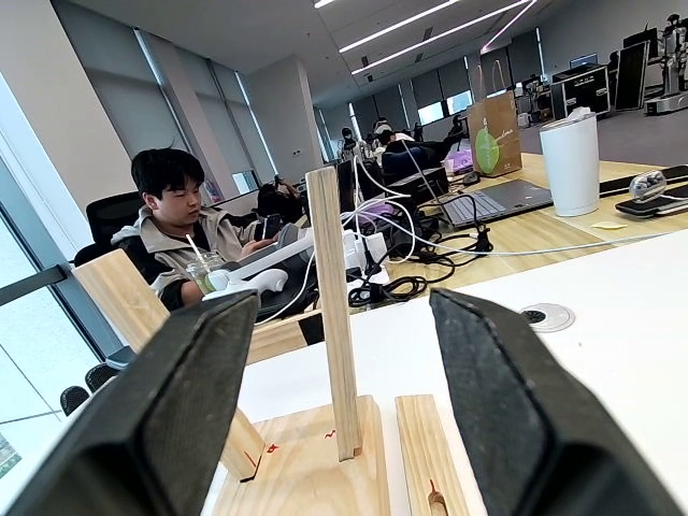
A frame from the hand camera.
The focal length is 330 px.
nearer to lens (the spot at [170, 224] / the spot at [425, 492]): the spot at [425, 492]
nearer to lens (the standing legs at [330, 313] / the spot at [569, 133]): the standing legs at [330, 313]
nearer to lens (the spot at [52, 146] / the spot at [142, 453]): the spot at [142, 453]
